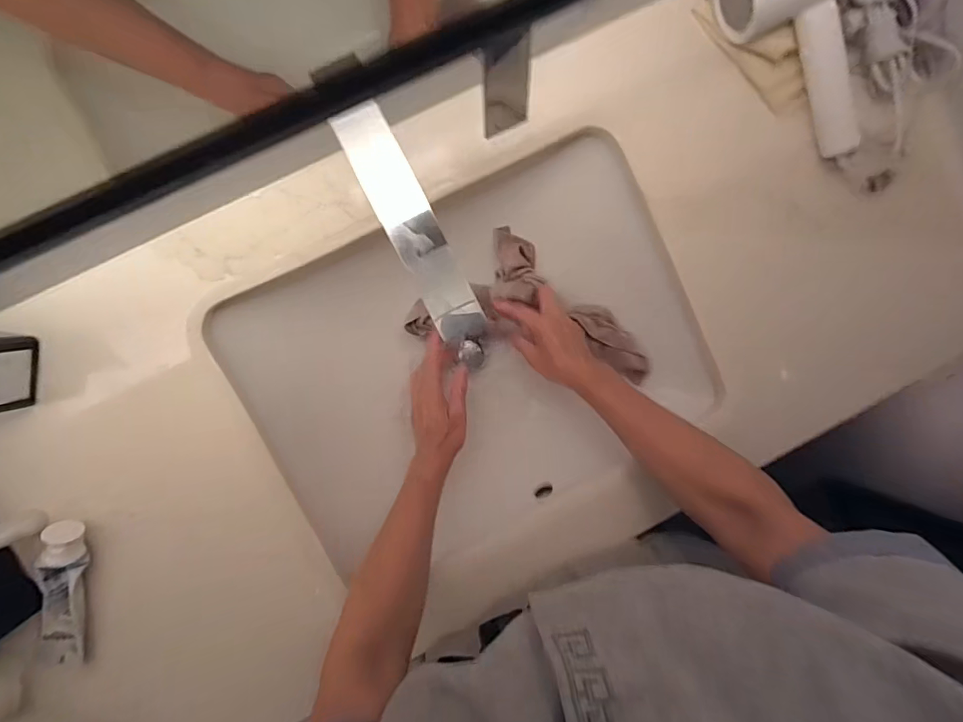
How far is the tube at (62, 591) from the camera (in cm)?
45.5
